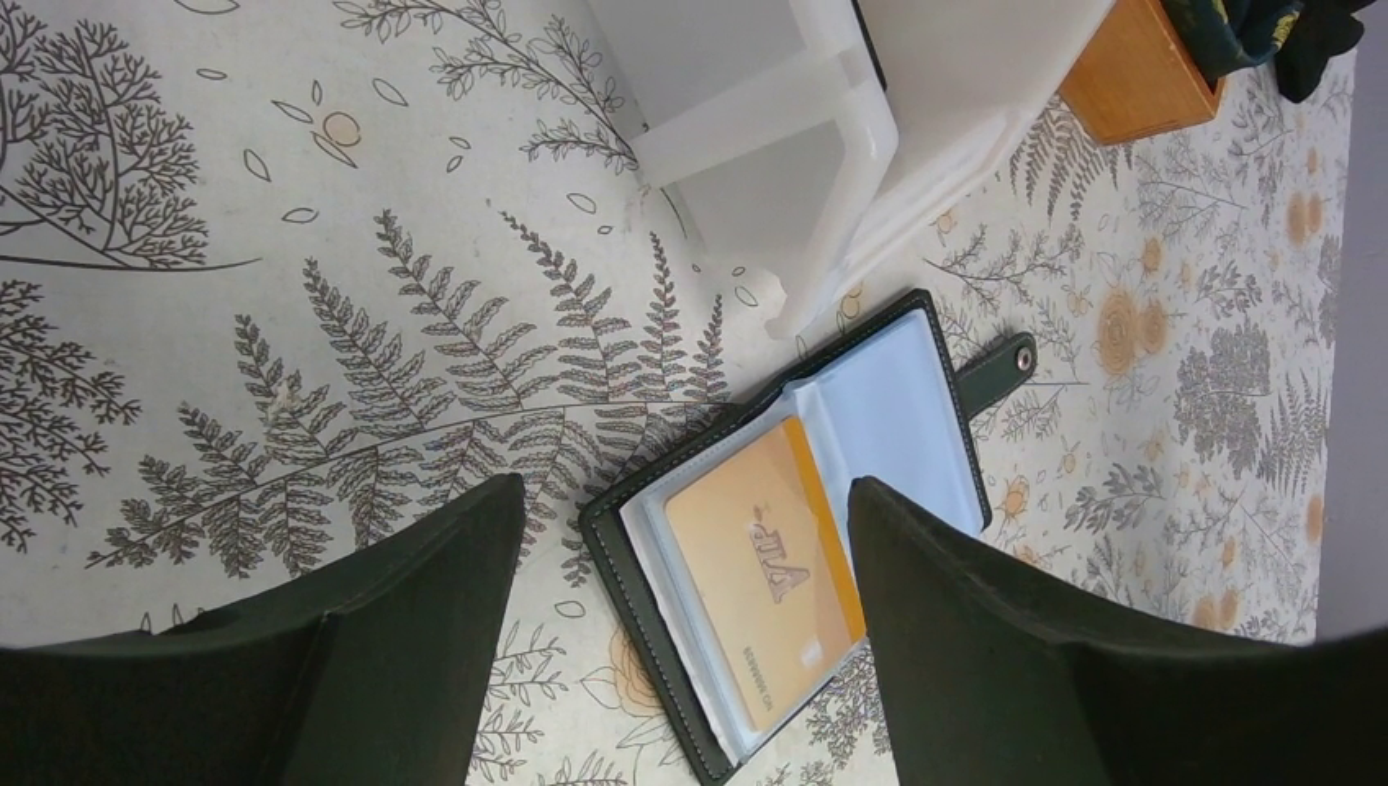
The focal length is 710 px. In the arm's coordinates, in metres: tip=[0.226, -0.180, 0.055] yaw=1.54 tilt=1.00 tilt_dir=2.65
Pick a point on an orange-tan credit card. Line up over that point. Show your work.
Orange-tan credit card: pixel (748, 516)
Where the gripper would land: (584, 467)
Error right in the image ≈ 0.047 m
Error up in the image ≈ -0.017 m
Image right, in the arm's axes = (cos(yaw), sin(yaw)) = (cos(1.54), sin(1.54)) = (0.031, 1.000)
Image up, in the arm's axes = (-sin(yaw), cos(yaw)) = (-1.000, 0.031)
Move = error right × image right + error up × image up = 0.047 × (0.031, 1.000) + (-0.017) × (-1.000, 0.031) = (0.018, 0.046) m
Target = tip + move = (0.226, -0.180) + (0.018, 0.046) = (0.244, -0.134) m
Length of the move = √(0.018² + 0.046²) = 0.049 m
Lined up to begin with (within 0.02 m)? 0.049 ≥ 0.02, so no
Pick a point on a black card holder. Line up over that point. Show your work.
Black card holder: pixel (995, 375)
Where the gripper would land: (584, 467)
Error right in the image ≈ 0.184 m
Error up in the image ≈ 0.027 m
Image right, in the arm's axes = (cos(yaw), sin(yaw)) = (cos(1.54), sin(1.54)) = (0.031, 1.000)
Image up, in the arm's axes = (-sin(yaw), cos(yaw)) = (-1.000, 0.031)
Move = error right × image right + error up × image up = 0.184 × (0.031, 1.000) + 0.027 × (-1.000, 0.031) = (-0.021, 0.185) m
Target = tip + move = (0.226, -0.180) + (-0.021, 0.185) = (0.205, 0.005) m
Length of the move = √((-0.021)² + 0.185²) = 0.186 m
Lined up to begin with (within 0.02 m)? 0.186 ≥ 0.02, so no
